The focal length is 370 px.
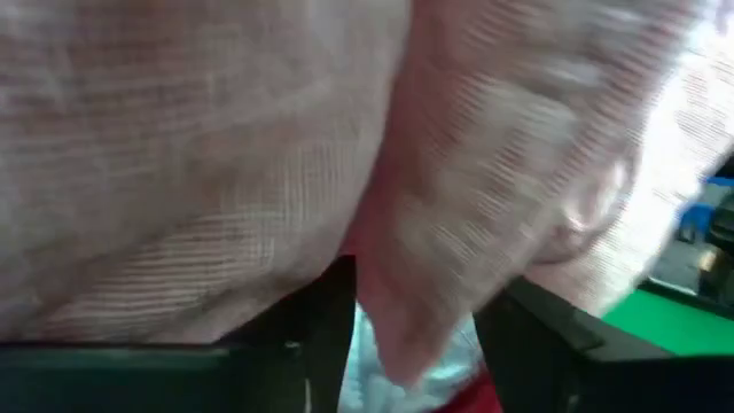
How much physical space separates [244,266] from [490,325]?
59 millimetres

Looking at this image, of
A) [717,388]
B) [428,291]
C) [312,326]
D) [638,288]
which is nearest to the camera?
[717,388]

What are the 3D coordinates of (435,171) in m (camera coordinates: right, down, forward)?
(0.014, -0.008, 0.080)

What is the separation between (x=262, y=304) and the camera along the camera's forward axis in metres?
0.077

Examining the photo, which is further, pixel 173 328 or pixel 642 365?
pixel 173 328

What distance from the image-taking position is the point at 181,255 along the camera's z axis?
0.208 feet

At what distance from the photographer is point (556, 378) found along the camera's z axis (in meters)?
0.063

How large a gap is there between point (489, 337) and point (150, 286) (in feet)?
0.244

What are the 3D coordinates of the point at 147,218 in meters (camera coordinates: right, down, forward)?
(-0.036, 0.001, 0.060)

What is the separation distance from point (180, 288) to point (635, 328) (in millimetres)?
536

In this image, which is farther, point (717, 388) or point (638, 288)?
point (638, 288)

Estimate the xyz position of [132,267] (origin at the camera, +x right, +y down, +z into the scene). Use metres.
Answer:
(-0.040, 0.010, 0.062)

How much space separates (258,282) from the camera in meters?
0.073

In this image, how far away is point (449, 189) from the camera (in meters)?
0.079

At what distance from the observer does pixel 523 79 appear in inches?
2.73

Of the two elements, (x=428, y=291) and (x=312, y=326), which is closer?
(x=312, y=326)

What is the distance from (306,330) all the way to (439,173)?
4.2 cm

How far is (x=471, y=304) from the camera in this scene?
3.27 inches

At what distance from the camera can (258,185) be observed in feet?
0.219

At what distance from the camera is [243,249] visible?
0.067 m

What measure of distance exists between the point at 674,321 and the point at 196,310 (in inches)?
22.52

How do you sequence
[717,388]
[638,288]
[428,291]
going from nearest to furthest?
[717,388] → [428,291] → [638,288]
